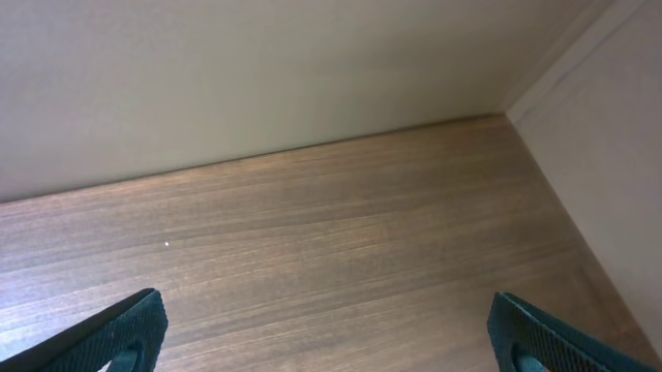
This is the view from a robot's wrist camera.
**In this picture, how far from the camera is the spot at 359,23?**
around 35.2 centimetres

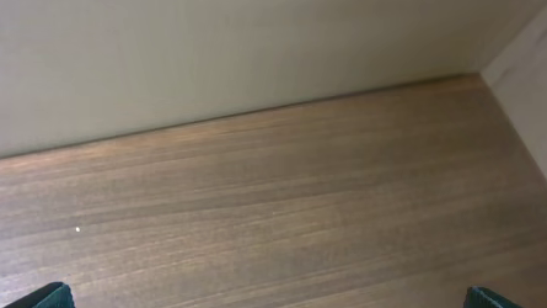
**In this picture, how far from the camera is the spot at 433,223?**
around 50.7 centimetres

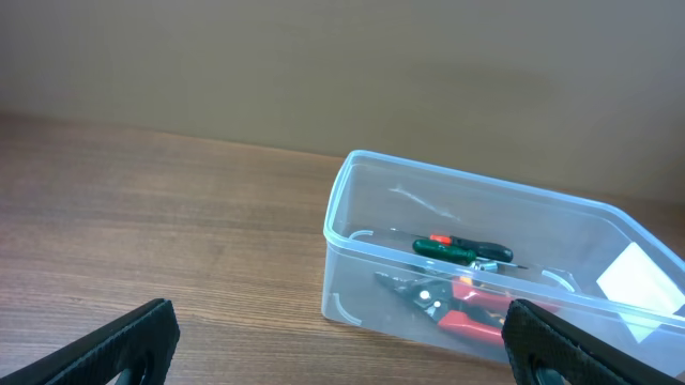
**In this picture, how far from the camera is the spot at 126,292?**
around 29.7 centimetres

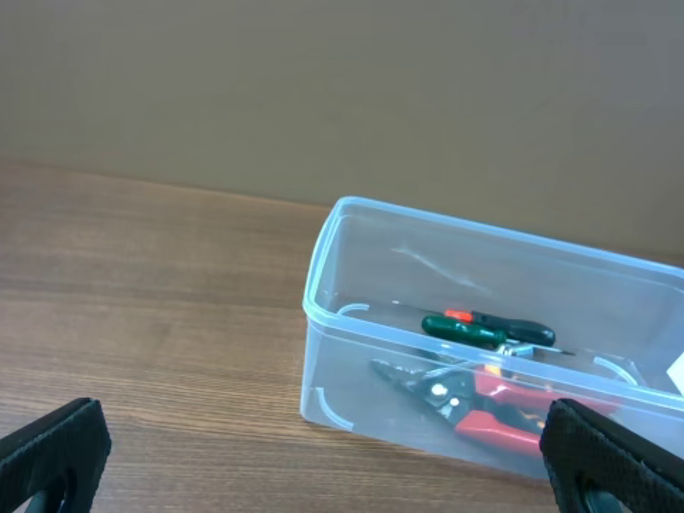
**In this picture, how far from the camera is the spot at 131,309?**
around 37.3 centimetres

